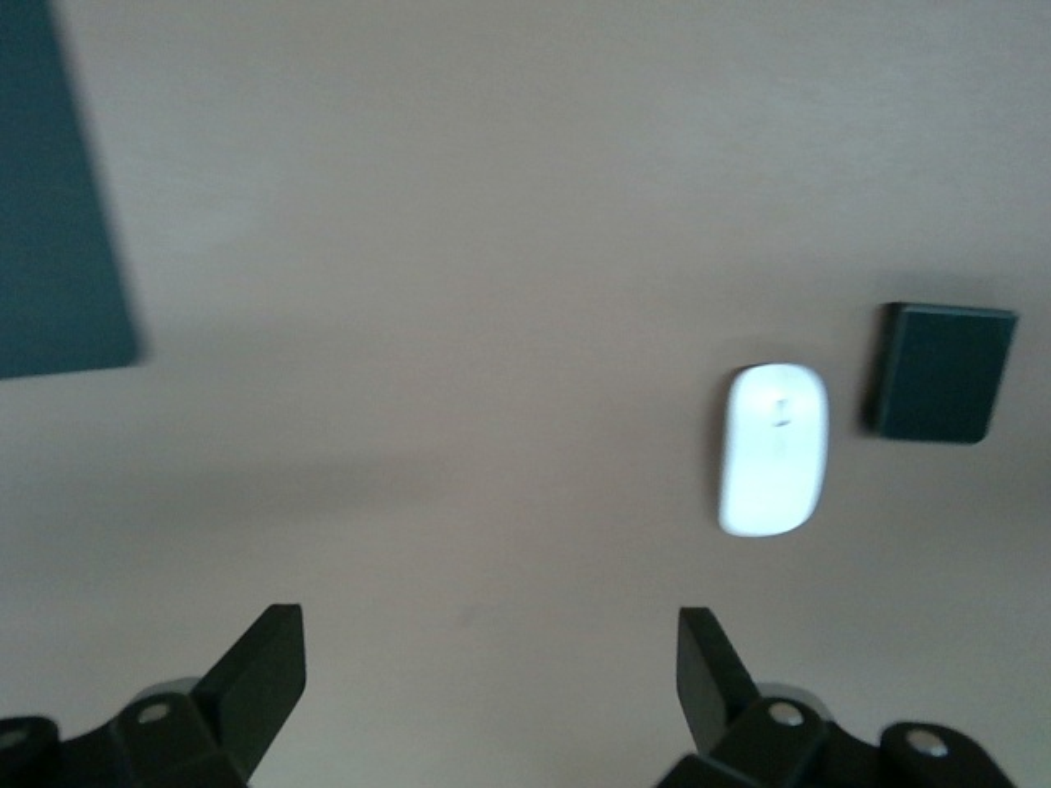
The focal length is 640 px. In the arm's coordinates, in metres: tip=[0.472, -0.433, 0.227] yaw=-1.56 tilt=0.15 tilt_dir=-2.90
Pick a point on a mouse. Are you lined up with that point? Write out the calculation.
Mouse: pixel (775, 452)
Spot straight below the gripper: (499, 413)
Gap right in the image ≈ 0.166 m
Gap up in the image ≈ -0.024 m
Image right, in the arm's axes = (cos(yaw), sin(yaw)) = (cos(-1.56), sin(-1.56)) = (0.011, -1.000)
Image up, in the arm's axes = (-sin(yaw), cos(yaw)) = (1.000, 0.011)
Move = gap right × image right + gap up × image up = 0.166 × (0.011, -1.000) + (-0.024) × (1.000, 0.011) = (-0.022, -0.166) m
Goal = tip + move = (0.472, -0.433) + (-0.022, -0.166) = (0.450, -0.599) m
Length of the move = √((-0.022)² + (-0.166)²) = 0.167 m
Lined up (within 0.02 m)? 0.167 ≥ 0.02, so no
